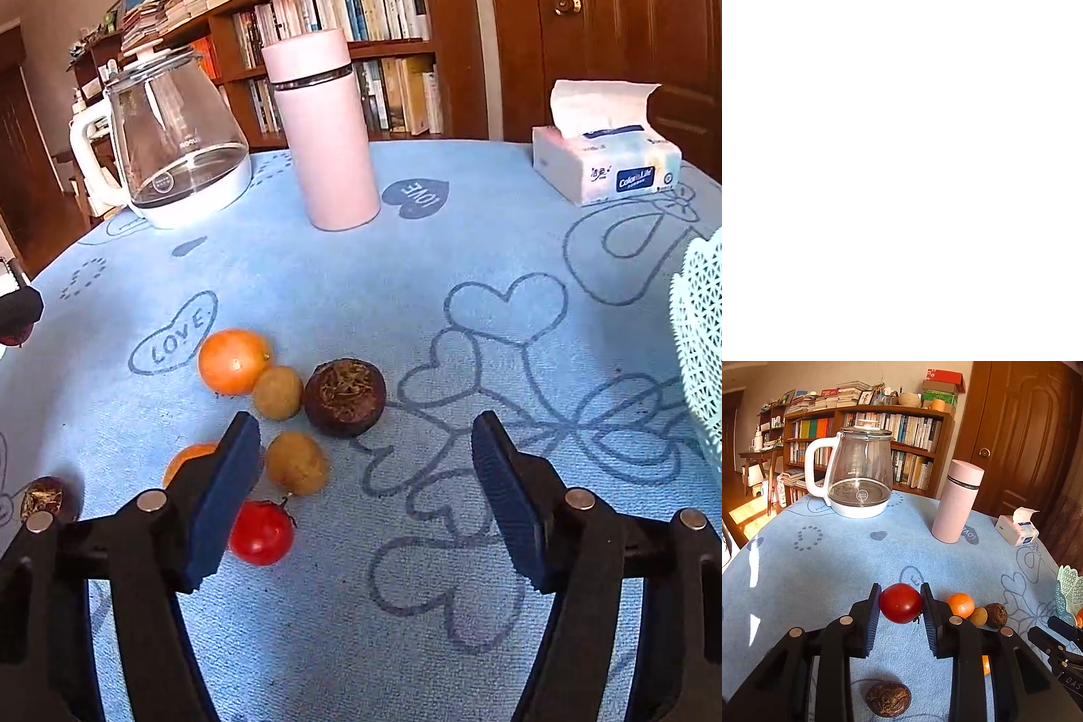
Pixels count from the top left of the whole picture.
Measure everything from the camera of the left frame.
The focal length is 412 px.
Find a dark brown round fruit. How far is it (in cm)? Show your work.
Pixel: (344, 388)
Edges: (305, 386), (384, 409)
Size in pixels = sqrt((384 - 305)**2 + (409 - 386)**2) = 82 px
Physical size ~ 3.9 cm
Depth = focal length * physical size / size in pixels = 412 * 3.9 / 82 = 19.6 cm
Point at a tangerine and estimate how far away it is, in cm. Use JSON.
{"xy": [233, 361], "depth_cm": 20.8}
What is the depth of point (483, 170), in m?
0.382
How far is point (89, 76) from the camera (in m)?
1.916
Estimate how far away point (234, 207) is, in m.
0.412
